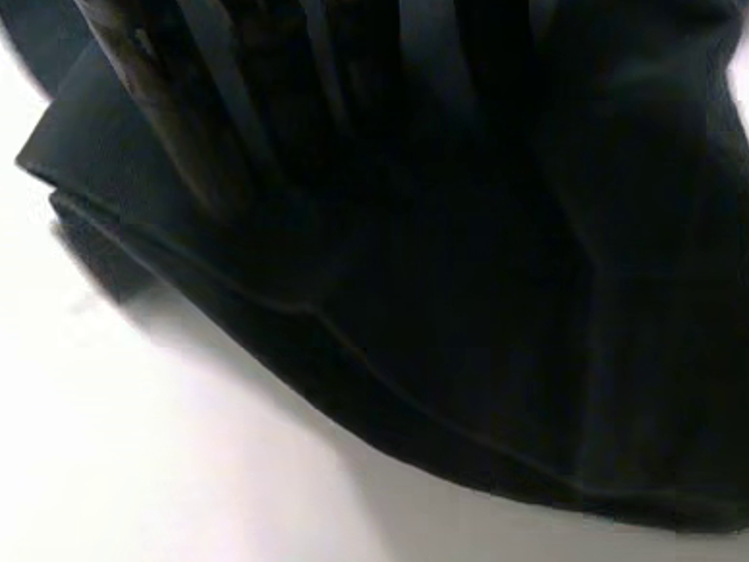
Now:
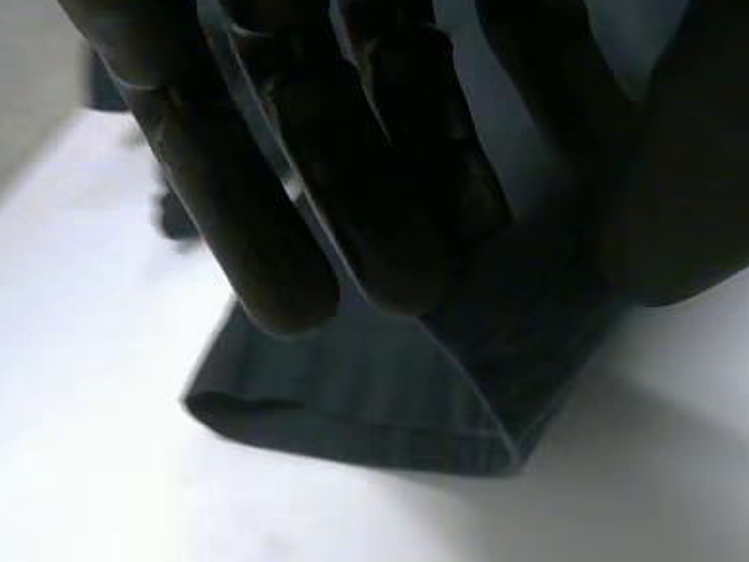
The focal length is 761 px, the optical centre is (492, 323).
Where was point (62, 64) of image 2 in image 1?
out of view
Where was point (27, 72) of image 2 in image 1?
out of view
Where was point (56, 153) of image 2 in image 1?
out of view
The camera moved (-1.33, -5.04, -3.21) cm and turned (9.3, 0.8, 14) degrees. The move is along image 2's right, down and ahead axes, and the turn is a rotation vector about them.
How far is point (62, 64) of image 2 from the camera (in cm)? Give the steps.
Match in image 1: out of view, so can't triangulate
Estimated depth ~ 68.7 cm
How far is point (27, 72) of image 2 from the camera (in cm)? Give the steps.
Match in image 1: out of view, so can't triangulate
Estimated depth ~ 67.2 cm
